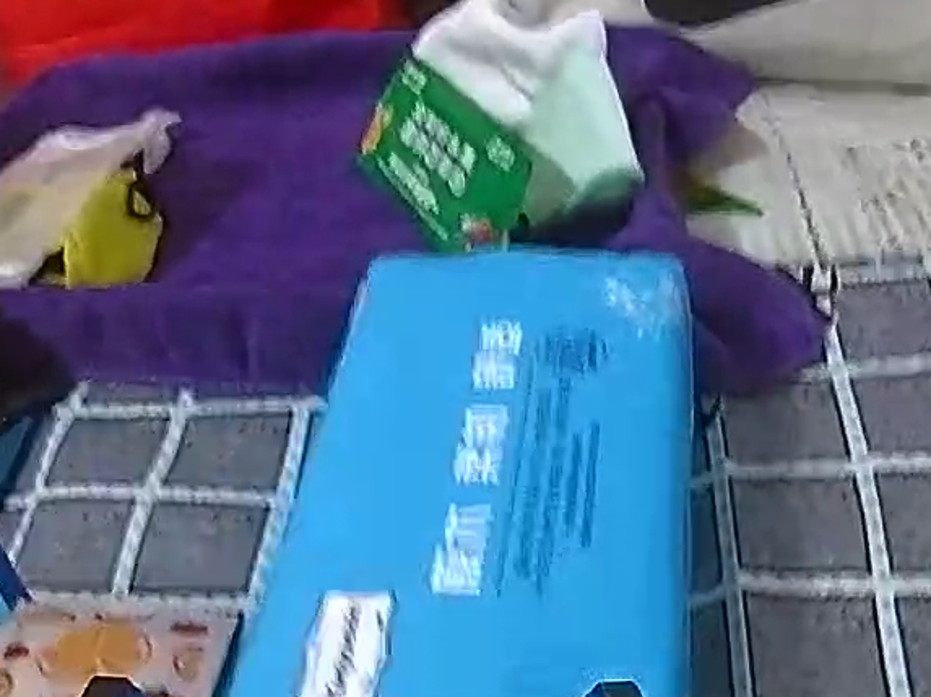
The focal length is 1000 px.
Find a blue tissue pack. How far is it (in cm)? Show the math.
Pixel: (473, 527)
Opposite edges: (272, 562), (686, 579)
Span in pixels = √((686 − 272)² + (579 − 562)²) = 414 px
True span ≈ 8.5 cm
Depth = focal length × true span ÷ span in pixels = 1000 × 8.5 ÷ 414 = 20.5 cm
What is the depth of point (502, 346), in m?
0.24
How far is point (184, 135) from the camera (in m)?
0.47
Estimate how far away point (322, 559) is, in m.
0.21
